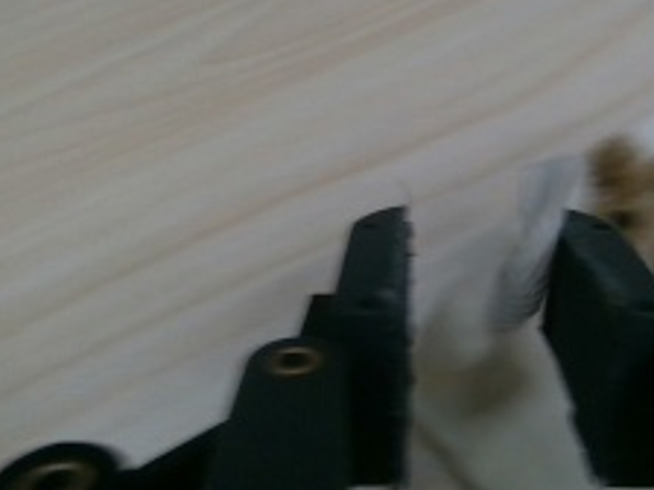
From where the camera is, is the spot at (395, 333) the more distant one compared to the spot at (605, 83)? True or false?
false

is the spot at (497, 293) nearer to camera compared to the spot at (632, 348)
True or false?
false

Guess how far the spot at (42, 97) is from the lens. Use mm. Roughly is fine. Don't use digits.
one hundred seventy-four millimetres

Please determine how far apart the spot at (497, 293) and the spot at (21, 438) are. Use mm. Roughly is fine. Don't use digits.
ninety-four millimetres

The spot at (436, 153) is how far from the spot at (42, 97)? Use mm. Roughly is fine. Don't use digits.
one hundred three millimetres

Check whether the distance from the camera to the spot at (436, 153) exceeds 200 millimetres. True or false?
false

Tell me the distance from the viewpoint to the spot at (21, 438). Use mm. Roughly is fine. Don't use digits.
one hundred thirty millimetres

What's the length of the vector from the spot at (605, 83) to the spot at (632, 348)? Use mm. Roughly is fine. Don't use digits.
ninety-eight millimetres

